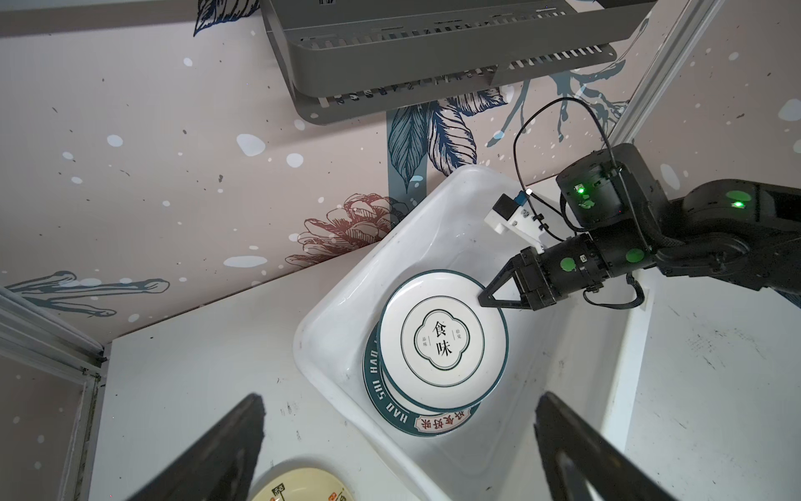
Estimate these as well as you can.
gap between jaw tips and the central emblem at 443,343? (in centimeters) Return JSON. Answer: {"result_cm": 32.3}
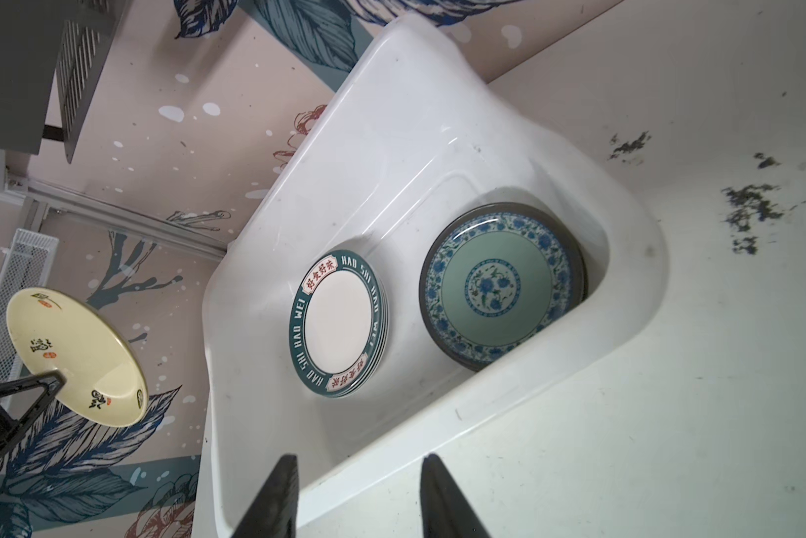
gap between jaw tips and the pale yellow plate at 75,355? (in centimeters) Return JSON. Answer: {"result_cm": 37.6}
